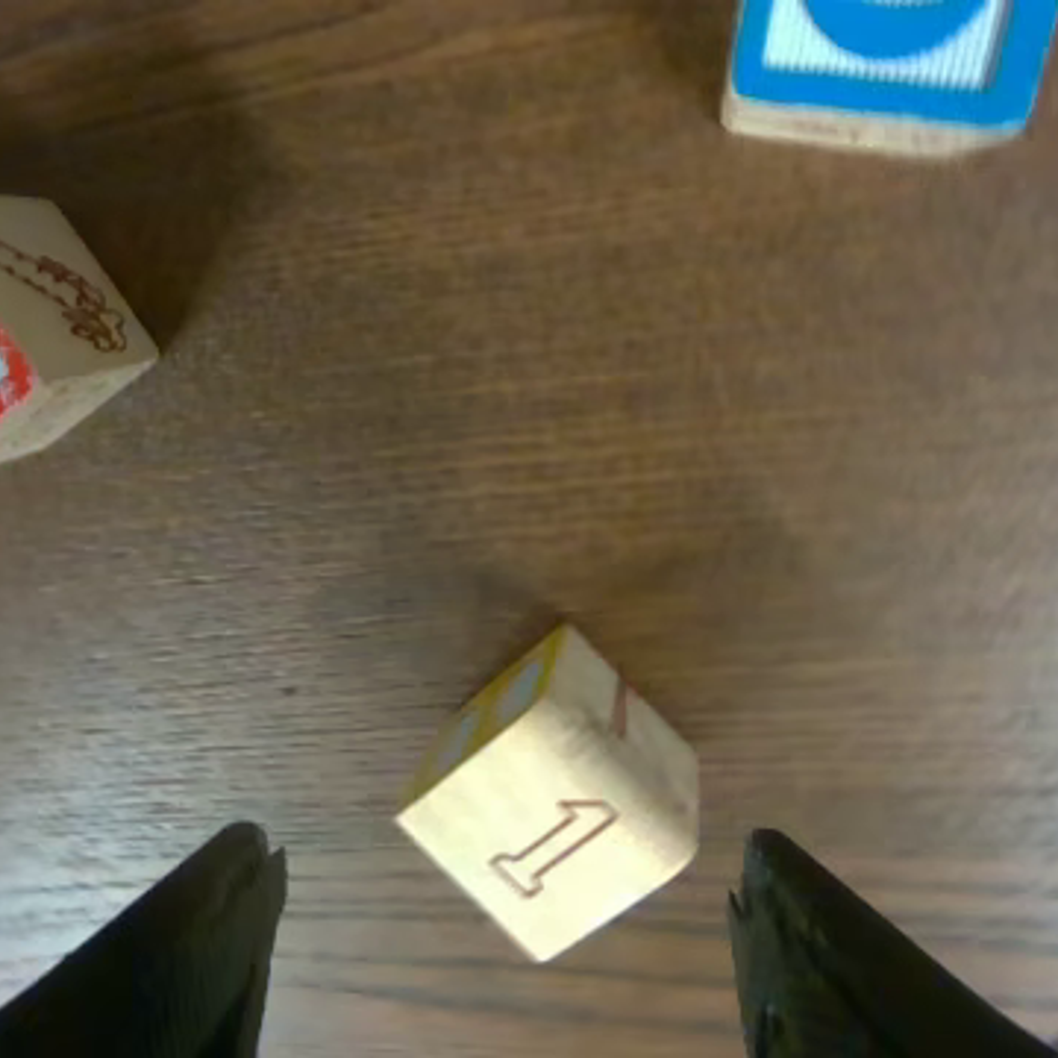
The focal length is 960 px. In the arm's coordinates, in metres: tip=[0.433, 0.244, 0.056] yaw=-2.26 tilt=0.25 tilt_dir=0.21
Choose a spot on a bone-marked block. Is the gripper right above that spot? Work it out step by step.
Bone-marked block: at (551, 803)
Going straight down, the gripper lands at: (550, 723)
Error right in the picture ~ 0.000 m
Error up in the picture ~ -0.011 m
Picture right, in the arm's axes = (cos(yaw), sin(yaw)) = (cos(-2.26), sin(-2.26)) = (-0.636, -0.772)
Picture up, in the arm's axes = (-sin(yaw), cos(yaw)) = (0.772, -0.636)
Move = error right * picture right + error up * picture up = 0.000 * (-0.636, -0.772) + (-0.011) * (0.772, -0.636) = (-0.008, 0.007) m
Goal = tip + move = (0.433, 0.244) + (-0.008, 0.007) = (0.425, 0.251) m
Length of the move = sqrt((-0.008)**2 + 0.007**2) = 0.011 m
Lined up (within 0.02 m)? 0.011 < 0.02, so yes
